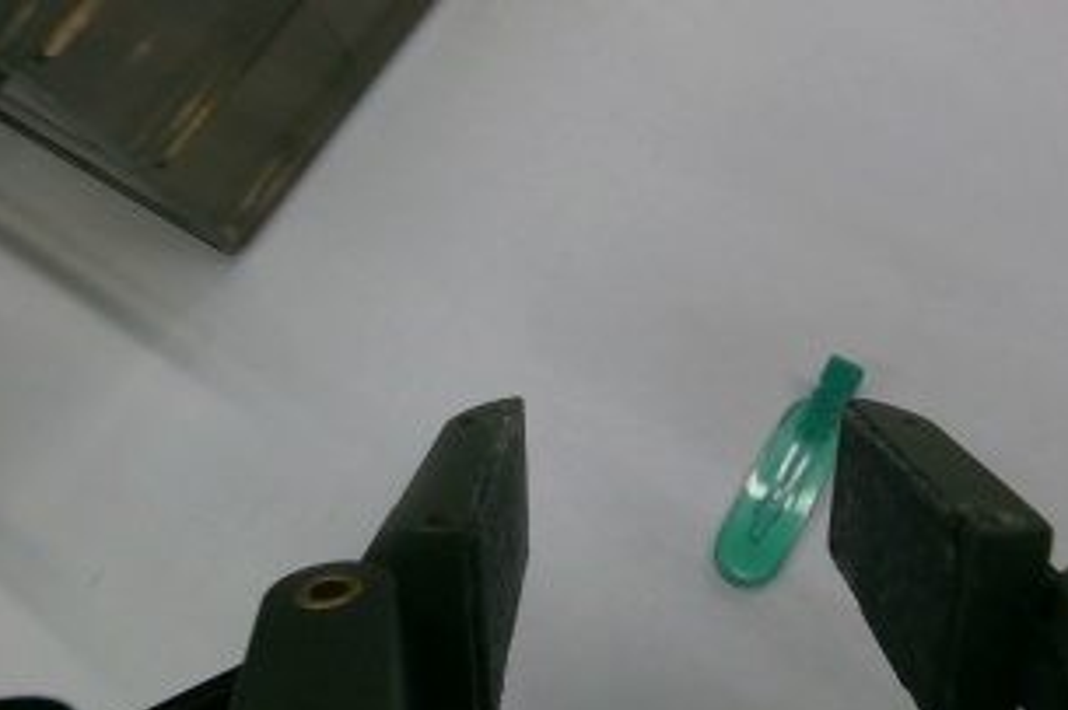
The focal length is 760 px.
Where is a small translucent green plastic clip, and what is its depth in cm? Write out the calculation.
Location: (775, 508)
Edges: (731, 583), (851, 361)
Apparent size = sqrt((851 - 731)^2 + (583 - 361)^2) = 252 px
Physical size: about 5.7 cm
Distance = focal length * physical size / apparent size = 760 * 5.7 / 252 = 17.2 cm
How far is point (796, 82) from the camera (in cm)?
20.0
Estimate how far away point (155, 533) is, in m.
0.190
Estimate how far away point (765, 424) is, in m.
0.174
